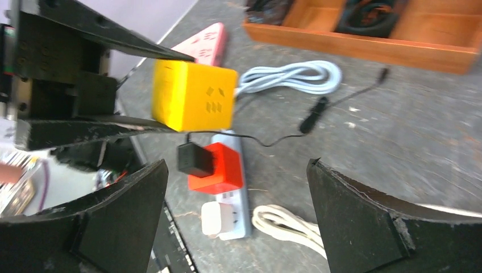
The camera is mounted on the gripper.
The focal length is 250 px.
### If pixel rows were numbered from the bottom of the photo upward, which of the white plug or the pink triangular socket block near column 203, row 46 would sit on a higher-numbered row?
the pink triangular socket block

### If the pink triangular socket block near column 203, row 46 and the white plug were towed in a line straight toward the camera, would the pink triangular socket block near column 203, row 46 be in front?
no

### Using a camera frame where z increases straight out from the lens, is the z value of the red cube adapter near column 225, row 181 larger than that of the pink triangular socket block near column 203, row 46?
no

